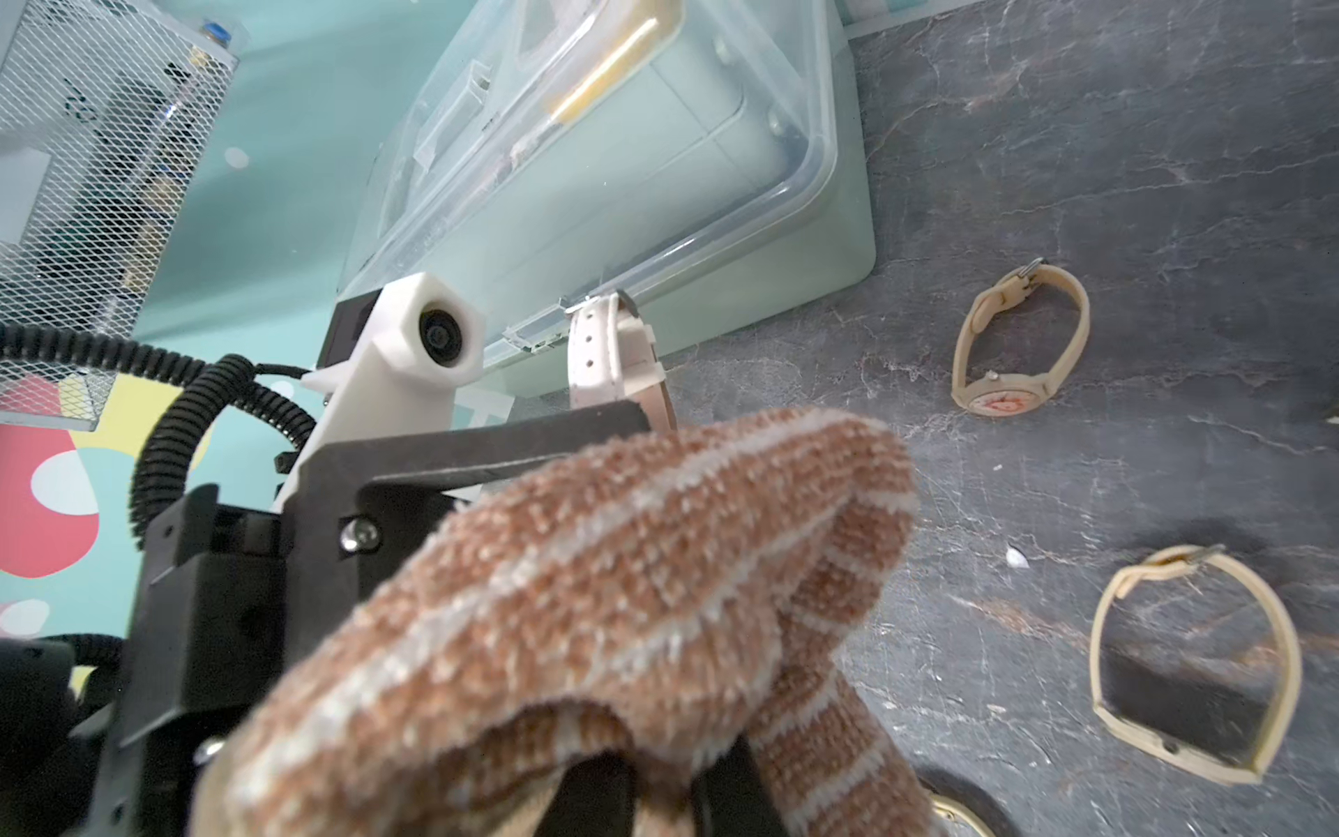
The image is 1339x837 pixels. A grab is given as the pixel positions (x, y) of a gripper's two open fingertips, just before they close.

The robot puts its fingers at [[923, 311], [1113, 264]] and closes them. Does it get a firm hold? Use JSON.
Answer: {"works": false, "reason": "slips"}

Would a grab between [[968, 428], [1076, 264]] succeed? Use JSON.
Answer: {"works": true}

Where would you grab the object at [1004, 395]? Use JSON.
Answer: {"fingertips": [[938, 346], [1121, 333]]}

